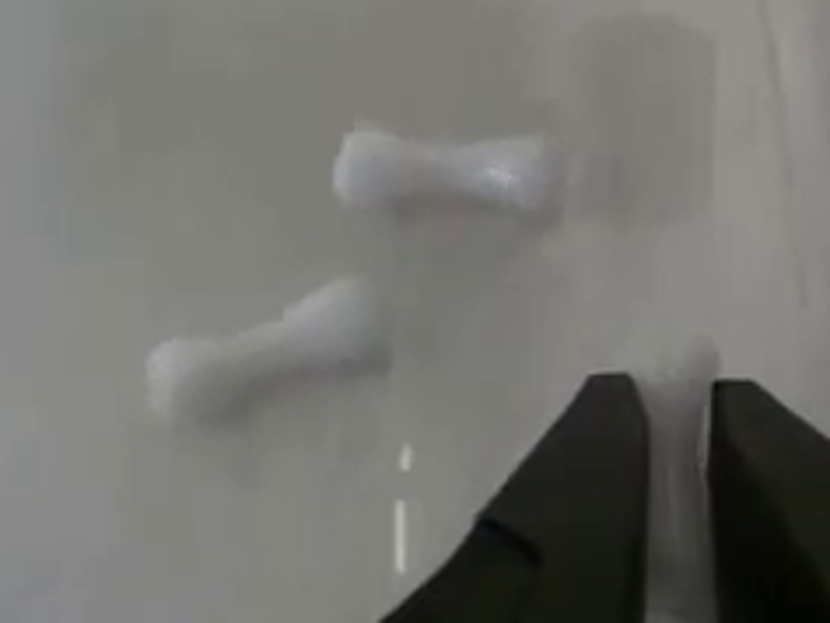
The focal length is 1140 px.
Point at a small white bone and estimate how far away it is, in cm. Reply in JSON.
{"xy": [320, 341], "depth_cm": 12.0}
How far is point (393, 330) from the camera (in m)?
0.120
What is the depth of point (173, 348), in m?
0.121
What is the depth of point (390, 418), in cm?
11.6
